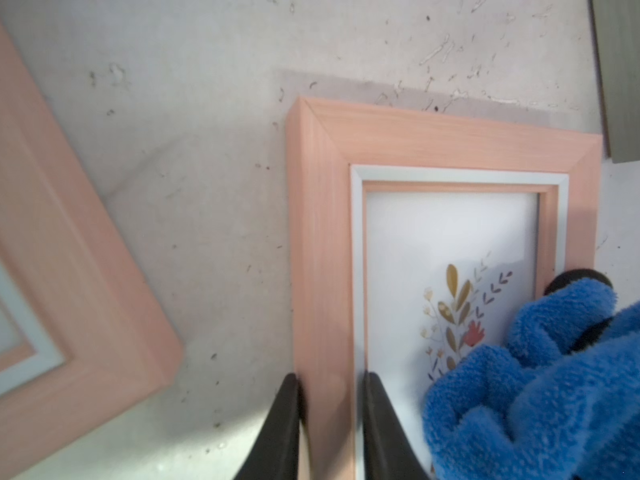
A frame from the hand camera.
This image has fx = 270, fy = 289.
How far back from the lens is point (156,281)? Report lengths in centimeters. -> The camera is 8.8 centimeters from point (156,281).
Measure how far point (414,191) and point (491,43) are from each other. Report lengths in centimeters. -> I'd say 7.7 centimeters.
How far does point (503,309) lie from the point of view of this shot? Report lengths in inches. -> Approximately 5.1 inches.
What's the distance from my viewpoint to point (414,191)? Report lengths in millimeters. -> It's about 108 millimeters away.
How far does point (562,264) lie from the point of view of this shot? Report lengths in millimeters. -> Roughly 133 millimeters from the viewpoint.
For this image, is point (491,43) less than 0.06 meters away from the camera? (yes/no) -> no
